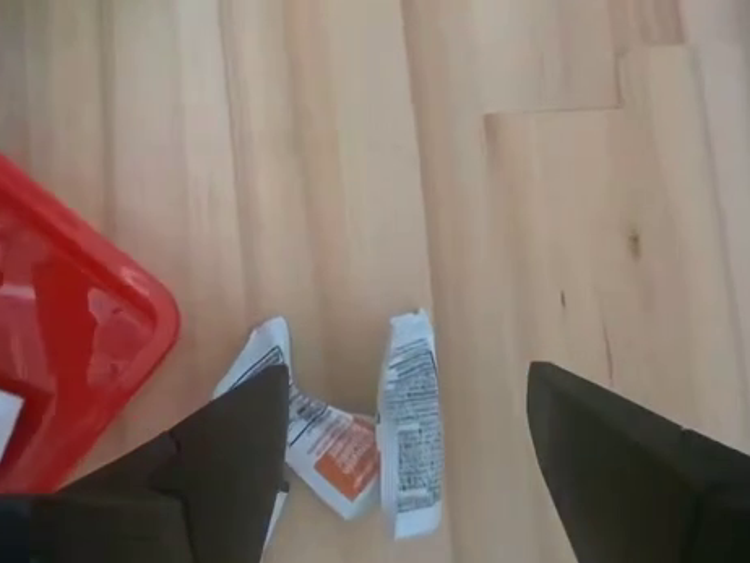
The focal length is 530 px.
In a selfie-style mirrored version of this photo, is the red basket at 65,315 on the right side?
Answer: yes
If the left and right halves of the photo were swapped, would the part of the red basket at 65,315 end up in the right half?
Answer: yes
